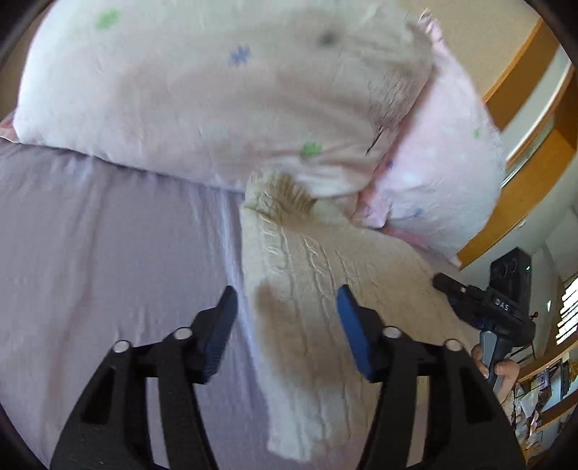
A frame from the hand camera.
depth from camera for the bed at pixel column 108, row 253
Use m. about 0.128 m
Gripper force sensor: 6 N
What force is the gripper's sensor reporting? 6 N
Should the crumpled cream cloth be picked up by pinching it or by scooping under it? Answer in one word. Pinching
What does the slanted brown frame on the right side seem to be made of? It seems to be made of wood.
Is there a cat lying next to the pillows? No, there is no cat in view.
In terms of depth, which comes first from the camera: the spot at column 237, row 58 or the spot at column 121, row 317? the spot at column 121, row 317
